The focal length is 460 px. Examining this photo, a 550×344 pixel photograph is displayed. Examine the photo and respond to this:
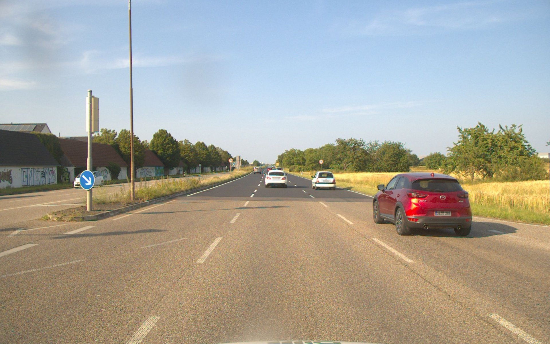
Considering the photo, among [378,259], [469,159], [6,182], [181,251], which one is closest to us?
[378,259]

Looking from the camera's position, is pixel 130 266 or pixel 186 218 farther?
pixel 186 218

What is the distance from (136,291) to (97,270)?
1564 mm

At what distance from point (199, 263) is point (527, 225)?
1082cm

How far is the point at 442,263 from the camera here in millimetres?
8101

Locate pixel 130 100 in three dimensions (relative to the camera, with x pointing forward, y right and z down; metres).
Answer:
(19.69, -6.34, -2.77)

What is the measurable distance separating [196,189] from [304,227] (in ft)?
69.1

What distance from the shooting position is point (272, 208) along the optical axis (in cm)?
1867

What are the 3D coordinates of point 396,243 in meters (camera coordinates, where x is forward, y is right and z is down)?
(10.08, 2.55, 1.54)

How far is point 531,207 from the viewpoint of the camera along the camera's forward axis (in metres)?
18.2

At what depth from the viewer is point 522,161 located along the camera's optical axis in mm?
38020

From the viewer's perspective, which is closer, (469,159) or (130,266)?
(130,266)

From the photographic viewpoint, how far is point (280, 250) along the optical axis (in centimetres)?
899

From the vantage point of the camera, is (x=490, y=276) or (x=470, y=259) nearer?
(x=490, y=276)

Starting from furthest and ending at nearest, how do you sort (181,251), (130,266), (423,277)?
(181,251) > (130,266) > (423,277)

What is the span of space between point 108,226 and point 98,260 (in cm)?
478

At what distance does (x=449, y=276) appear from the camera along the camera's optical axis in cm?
693

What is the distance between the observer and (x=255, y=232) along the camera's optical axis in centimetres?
1164

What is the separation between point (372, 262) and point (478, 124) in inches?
1517

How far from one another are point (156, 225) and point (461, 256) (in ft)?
25.8

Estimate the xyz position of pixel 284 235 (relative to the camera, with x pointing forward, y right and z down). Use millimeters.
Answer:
(11120, 130, 1516)

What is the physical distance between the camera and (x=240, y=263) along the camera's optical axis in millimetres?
7781

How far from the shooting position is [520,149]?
4057cm
